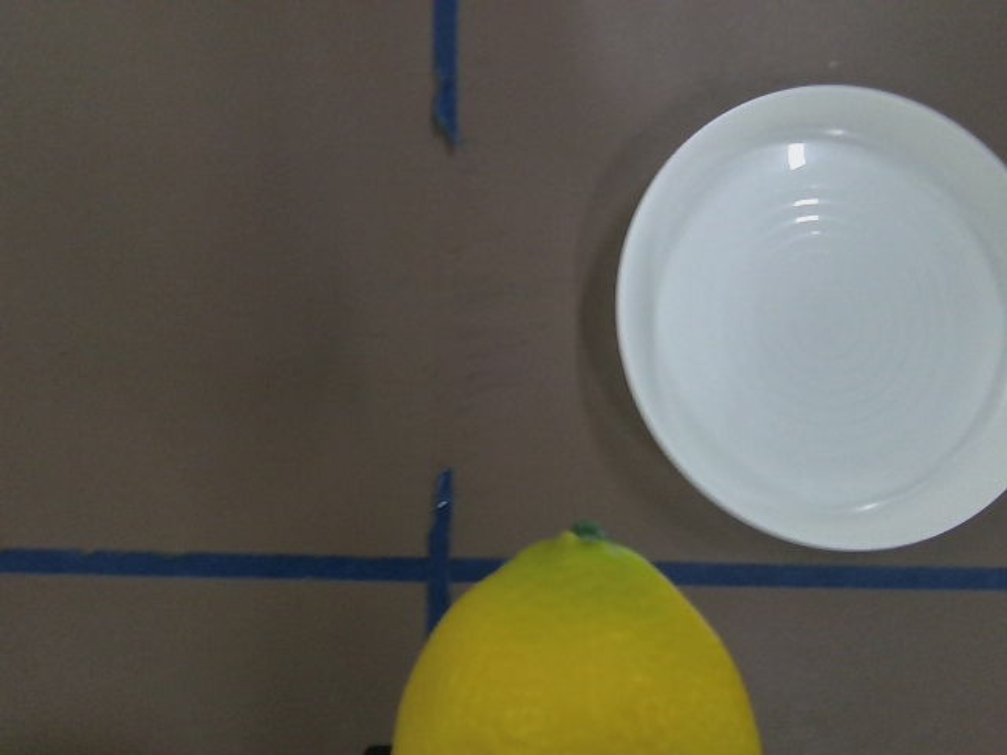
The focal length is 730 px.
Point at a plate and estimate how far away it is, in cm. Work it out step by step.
Location: (812, 299)
Endpoints: (811, 87), (811, 545)
Size in pixels = 545 - 87 = 458 px
Physical size: about 18.1 cm
Distance from the camera = focal length * physical size / size in pixels = 730 * 18.1 / 458 = 28.8 cm
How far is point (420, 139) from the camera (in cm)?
29.4
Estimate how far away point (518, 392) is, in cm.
29.5
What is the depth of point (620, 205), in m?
0.30
